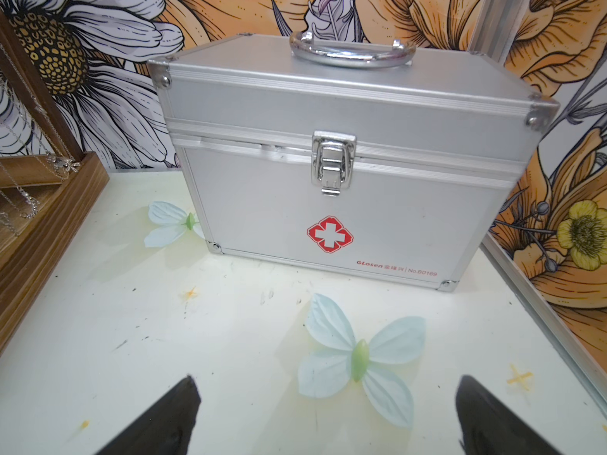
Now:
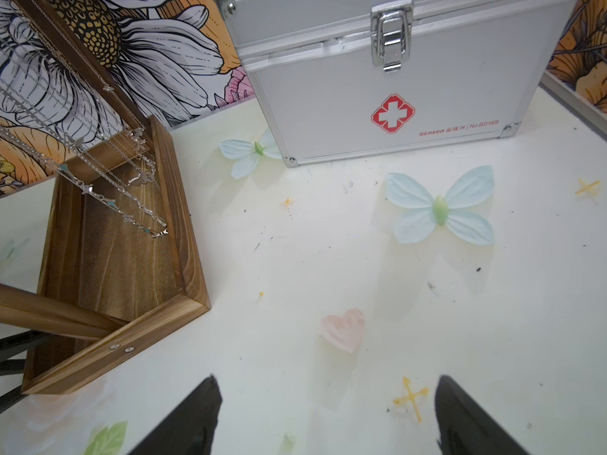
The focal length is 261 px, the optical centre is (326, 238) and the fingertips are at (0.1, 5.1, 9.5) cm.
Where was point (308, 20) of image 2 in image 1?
[250, 120]
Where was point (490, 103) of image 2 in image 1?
[430, 254]
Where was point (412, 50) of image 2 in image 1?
[353, 182]
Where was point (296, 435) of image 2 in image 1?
out of view
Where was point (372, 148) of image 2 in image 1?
[306, 261]
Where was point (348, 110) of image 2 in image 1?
[283, 217]
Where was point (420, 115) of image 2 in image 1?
[358, 244]
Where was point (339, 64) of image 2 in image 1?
[276, 171]
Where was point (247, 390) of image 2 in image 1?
out of view
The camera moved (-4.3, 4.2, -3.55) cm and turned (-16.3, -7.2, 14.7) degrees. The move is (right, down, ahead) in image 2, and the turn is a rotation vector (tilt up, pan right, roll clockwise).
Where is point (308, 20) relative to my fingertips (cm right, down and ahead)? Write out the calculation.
Match in image 1: (250, 120)
Lens distortion: small
Without the rotation = (250, 120) rotated by (16.3, 7.2, -14.7) degrees = (233, 47)
Parallax in x = 233 - 308 = -75 px
Pixels from centre = 233 - 326 = -93 px
Depth = (focal length * move right - pixels from centre * move ahead) / parallax = (261 * (-4.3) - (-93) * (-3.55)) / (-75) = (-1122.3 - 330.15) / (-75) = -1452.45 / (-75) = 19.4 cm
Right of the camera: about -1.3 cm
Down from the camera: about -15.2 cm
From the fingertips = (right, down, depth) - fingertips = (-1.3, -15.2, 19.4) - (0.1, 5.1, 9.5) = (-1.4, -20.3, 9.9) cm
Between the fingers? no
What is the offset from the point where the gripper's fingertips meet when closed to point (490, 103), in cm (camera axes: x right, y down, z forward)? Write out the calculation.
Match in image 1: (430, 254)
Lens distortion: small, but non-square pixels can throw off triangulation
Depth by eye: about 24.2 cm
Right of the camera: about 15.3 cm
Down from the camera: about -11.8 cm
From the fingertips = (right, down, depth) - fingertips = (15.3, -11.8, 24.2) - (0.1, 5.1, 9.5) = (15.2, -16.9, 14.7) cm
Between the fingers? no
